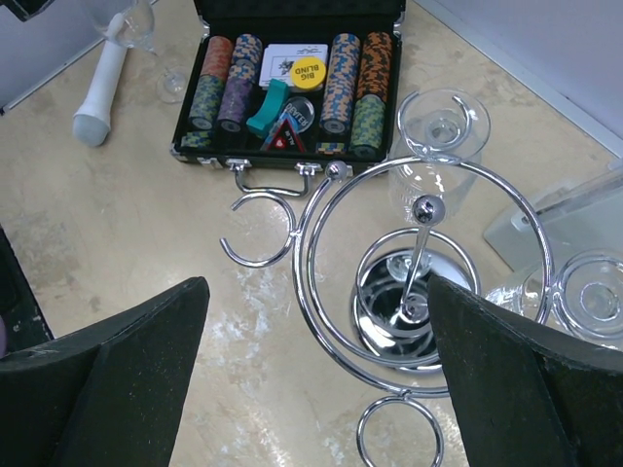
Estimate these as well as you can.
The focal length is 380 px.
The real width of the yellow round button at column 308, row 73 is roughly 1.9 inches.
